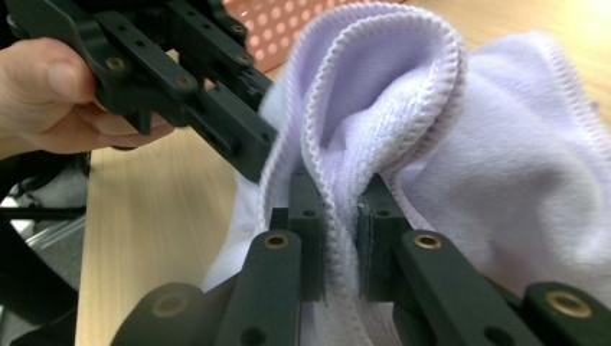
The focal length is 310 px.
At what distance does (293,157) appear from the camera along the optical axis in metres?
0.098

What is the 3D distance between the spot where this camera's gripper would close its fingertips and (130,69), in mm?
87

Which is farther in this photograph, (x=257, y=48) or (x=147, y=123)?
(x=257, y=48)

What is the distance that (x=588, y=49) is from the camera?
0.236 m

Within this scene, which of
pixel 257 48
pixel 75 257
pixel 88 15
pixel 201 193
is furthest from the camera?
pixel 75 257

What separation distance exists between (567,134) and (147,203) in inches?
10.34

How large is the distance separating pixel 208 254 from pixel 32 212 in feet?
4.790

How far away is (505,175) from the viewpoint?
0.317 ft

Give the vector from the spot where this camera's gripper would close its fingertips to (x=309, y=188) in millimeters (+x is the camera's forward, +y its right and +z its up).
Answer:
(-23, -8, 2)

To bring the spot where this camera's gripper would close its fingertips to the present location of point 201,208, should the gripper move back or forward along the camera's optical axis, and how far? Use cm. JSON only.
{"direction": "forward", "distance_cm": 12.0}

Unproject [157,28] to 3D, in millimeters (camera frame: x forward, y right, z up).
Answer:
(146, -69, 68)

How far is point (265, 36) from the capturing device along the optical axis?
0.315m

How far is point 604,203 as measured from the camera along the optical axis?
9.0cm

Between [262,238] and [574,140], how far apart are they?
9.9 centimetres

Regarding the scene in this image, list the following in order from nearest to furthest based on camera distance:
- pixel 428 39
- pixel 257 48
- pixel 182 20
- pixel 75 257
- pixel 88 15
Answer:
pixel 428 39, pixel 88 15, pixel 182 20, pixel 257 48, pixel 75 257

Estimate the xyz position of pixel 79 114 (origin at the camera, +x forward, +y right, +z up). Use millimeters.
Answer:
(170, -123, 32)

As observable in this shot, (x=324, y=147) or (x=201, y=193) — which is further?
(x=201, y=193)

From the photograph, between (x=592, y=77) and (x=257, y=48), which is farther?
(x=257, y=48)

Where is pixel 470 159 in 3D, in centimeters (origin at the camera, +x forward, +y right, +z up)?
(9.9, 5.3, 0.4)

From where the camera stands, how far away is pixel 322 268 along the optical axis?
0.265 feet

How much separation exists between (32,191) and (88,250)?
5.728ft

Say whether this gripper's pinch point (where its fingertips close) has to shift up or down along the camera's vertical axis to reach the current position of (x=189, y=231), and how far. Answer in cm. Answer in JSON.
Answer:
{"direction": "down", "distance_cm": 3.5}

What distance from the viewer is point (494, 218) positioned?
10.6cm

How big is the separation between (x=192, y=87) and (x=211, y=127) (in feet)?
0.053

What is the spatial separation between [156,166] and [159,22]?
0.546ft

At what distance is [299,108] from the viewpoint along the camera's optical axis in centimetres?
9.4

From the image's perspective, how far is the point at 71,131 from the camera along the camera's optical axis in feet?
0.579
